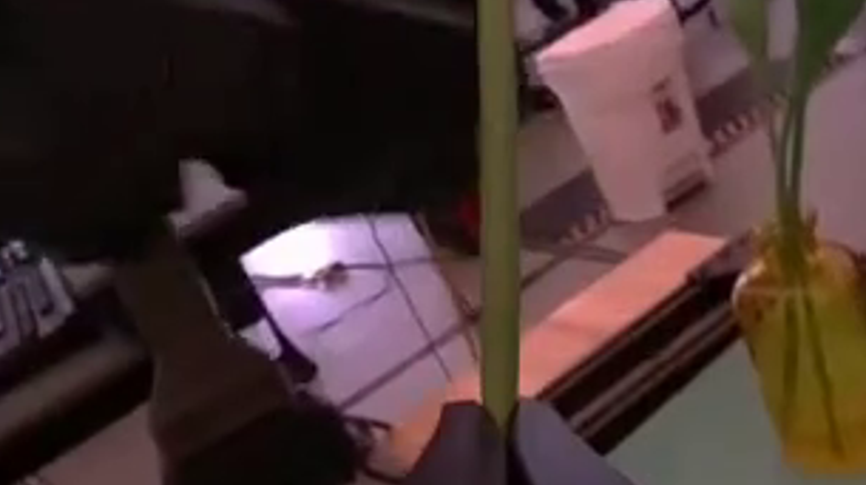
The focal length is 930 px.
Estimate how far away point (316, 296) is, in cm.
370.8
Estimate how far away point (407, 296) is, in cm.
330.8
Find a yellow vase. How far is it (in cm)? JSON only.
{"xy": [807, 304], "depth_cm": 42.5}
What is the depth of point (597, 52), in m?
2.824
